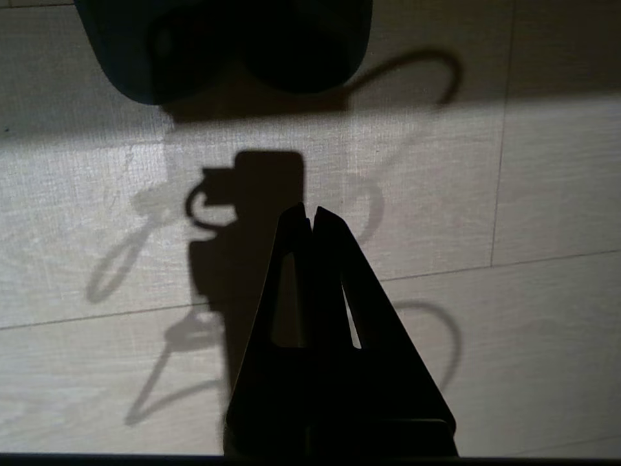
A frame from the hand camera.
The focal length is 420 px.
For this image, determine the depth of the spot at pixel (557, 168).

32.6 cm

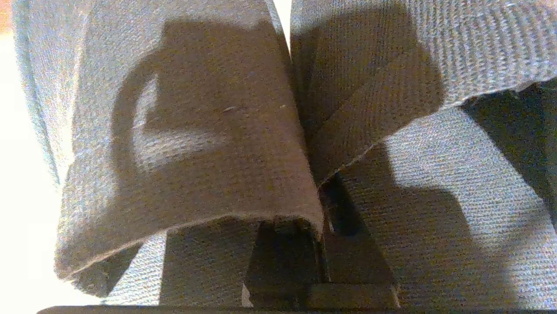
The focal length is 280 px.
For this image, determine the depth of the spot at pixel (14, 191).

24.0 cm

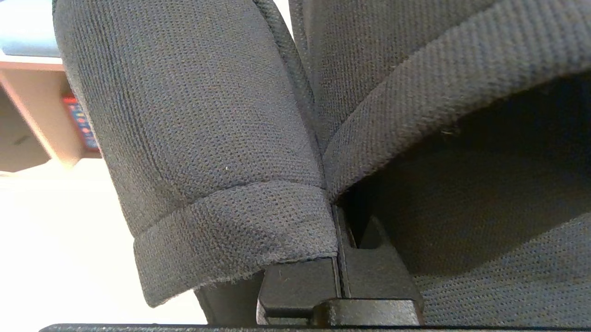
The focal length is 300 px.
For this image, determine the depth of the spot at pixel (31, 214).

86.1 cm

